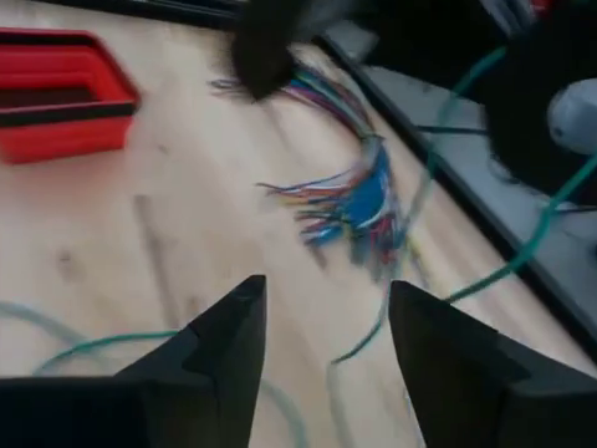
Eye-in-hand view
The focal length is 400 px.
Find: distance between gripper tips and the red box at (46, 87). (Unit: cm)
Around 37.5 centimetres to the red box.
